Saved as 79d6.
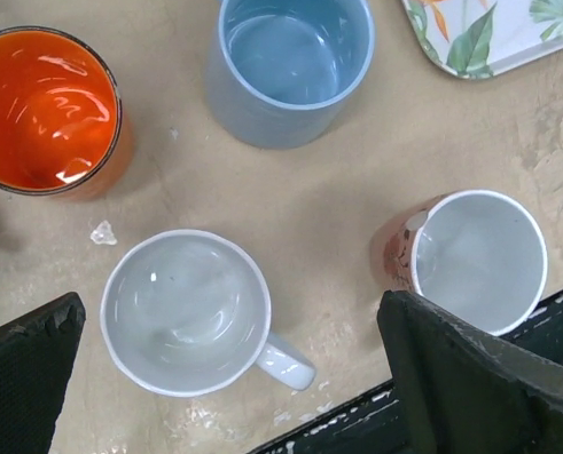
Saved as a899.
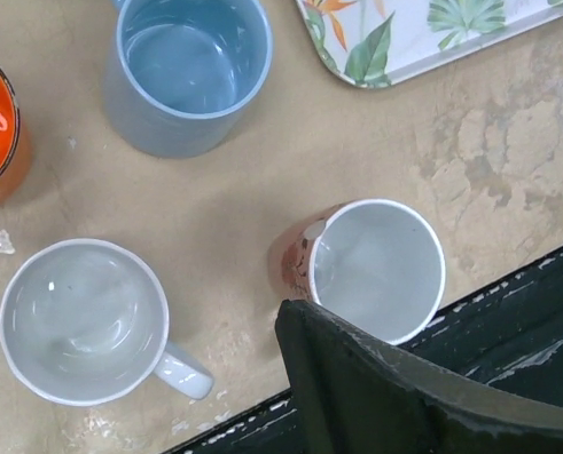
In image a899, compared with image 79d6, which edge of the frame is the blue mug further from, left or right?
right
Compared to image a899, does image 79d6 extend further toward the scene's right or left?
left
